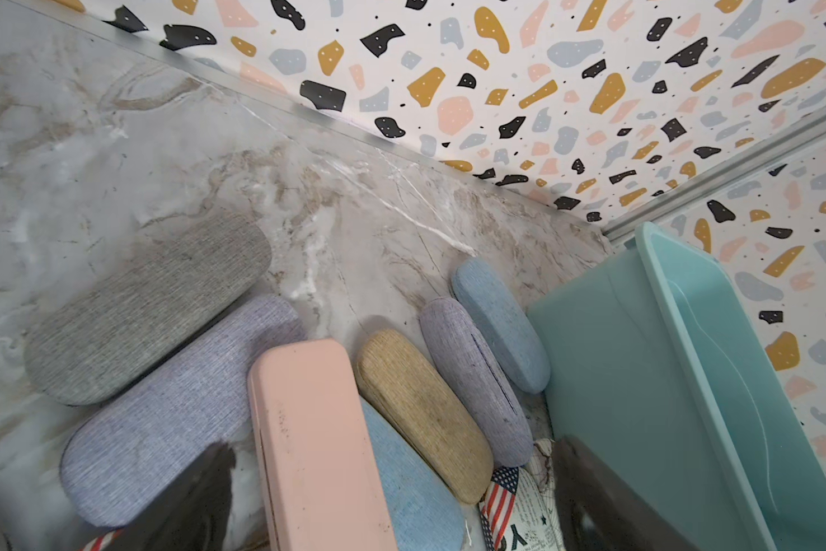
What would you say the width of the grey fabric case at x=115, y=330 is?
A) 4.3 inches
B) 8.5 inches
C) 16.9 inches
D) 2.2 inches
D)
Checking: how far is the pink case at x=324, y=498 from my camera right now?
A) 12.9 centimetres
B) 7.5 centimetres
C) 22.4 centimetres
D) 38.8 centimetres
C)
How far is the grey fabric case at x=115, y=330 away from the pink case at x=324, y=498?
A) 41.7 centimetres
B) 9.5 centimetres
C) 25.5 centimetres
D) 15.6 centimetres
D)
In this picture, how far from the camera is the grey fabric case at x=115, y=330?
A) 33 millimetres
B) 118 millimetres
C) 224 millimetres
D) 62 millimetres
C)
